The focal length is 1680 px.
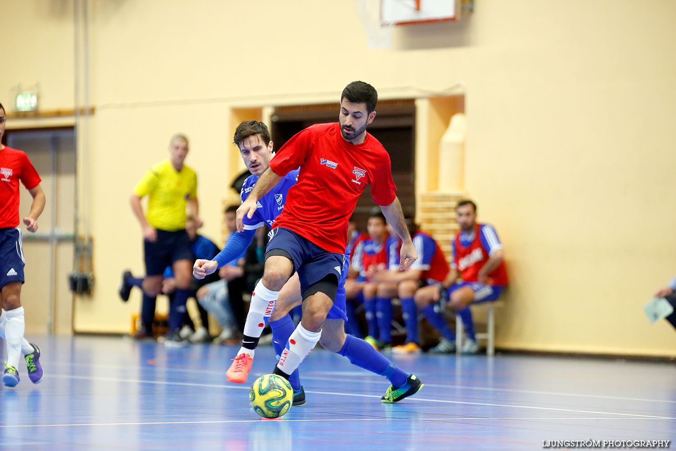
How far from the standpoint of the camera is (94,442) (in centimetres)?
673

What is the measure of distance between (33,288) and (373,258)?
7.86m

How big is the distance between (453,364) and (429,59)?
582 cm

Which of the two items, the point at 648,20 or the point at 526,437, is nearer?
the point at 526,437

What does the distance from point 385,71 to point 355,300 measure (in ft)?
9.76

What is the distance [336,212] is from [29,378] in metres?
3.60

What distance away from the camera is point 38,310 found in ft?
88.0

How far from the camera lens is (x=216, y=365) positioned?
15.2 m

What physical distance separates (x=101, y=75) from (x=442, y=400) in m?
16.3

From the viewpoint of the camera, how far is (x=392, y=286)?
65.9 feet

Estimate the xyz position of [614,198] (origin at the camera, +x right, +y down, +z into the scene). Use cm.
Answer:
(312, -30, 1903)

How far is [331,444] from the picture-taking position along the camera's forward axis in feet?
22.2

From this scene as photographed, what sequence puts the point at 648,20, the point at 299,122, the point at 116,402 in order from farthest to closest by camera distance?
the point at 299,122, the point at 648,20, the point at 116,402

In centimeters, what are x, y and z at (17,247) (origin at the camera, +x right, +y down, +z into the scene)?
(-209, 15, 1096)

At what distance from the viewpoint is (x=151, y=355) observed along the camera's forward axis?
1748 cm

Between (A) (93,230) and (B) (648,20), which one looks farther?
(A) (93,230)

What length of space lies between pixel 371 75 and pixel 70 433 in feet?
49.5

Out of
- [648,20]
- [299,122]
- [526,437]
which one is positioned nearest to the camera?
[526,437]

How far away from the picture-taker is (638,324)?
18656 mm

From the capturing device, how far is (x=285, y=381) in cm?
834

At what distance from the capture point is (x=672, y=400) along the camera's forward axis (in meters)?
11.0

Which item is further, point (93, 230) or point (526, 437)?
point (93, 230)

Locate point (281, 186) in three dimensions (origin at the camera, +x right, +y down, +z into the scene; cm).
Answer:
(-32, -23, 970)
